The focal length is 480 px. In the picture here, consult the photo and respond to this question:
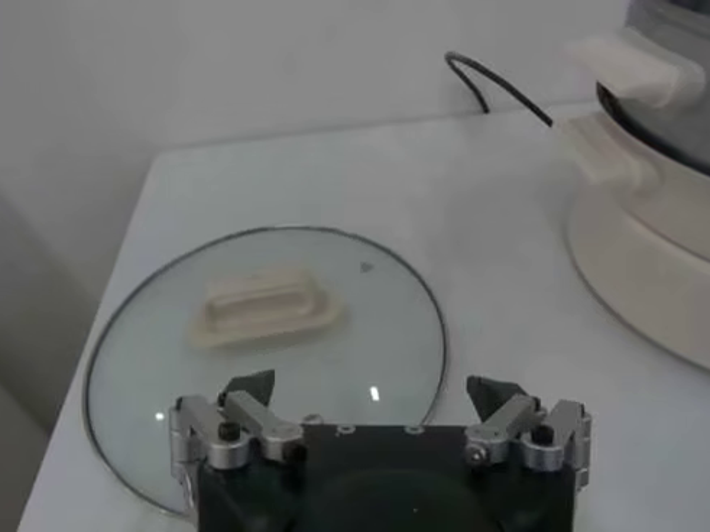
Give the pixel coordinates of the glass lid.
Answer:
(172, 362)

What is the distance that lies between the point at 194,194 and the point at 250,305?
0.251m

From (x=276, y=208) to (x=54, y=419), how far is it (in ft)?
2.424

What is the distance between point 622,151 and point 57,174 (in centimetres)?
63.6

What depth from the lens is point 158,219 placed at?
50.9 centimetres

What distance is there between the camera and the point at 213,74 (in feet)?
1.861

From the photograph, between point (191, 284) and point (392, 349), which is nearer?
point (392, 349)

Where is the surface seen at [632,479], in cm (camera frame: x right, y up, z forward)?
(17.3, -13.3, 29.6)

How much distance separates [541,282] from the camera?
1.387 ft

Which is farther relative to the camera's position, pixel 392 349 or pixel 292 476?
pixel 392 349

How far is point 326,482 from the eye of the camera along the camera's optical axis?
13.7 centimetres

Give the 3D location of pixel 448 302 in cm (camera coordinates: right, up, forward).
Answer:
(8.0, -3.2, 41.0)

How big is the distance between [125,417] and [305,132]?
0.430 metres

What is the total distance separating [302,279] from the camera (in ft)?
1.136

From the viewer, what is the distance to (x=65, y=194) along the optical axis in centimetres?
62.6

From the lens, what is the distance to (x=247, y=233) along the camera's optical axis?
471mm

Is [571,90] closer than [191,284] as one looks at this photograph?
No

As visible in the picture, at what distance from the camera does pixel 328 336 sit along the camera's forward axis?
0.375 m
